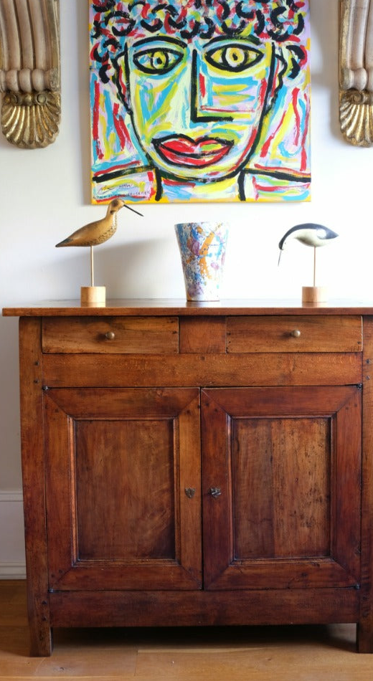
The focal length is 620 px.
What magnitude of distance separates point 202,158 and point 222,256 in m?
0.48

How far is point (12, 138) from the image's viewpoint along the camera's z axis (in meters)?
2.09

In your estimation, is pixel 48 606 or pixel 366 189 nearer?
pixel 48 606

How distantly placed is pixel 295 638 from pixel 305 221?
1320 millimetres

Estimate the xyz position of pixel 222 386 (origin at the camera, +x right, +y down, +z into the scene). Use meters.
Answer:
(0.10, 0.12, 1.66)

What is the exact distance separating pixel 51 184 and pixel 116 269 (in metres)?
0.37

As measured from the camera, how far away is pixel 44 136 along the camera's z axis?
6.85 ft

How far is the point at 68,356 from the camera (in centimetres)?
165

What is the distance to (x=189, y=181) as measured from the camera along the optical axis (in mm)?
2106

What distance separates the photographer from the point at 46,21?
6.60ft

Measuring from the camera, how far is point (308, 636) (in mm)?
1813

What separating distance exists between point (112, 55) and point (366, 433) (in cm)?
148

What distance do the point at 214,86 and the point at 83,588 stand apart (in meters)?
1.63

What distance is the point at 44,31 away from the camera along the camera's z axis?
6.63 ft

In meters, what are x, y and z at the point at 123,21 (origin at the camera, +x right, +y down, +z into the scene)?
(-0.22, -1.08, 2.06)

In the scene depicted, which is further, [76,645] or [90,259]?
[90,259]

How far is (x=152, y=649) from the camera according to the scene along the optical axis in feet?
5.78

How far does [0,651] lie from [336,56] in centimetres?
214

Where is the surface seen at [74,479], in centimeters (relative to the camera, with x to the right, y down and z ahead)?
(-30, 37, 169)

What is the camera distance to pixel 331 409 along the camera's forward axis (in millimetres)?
1660

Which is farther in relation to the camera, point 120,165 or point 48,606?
point 120,165
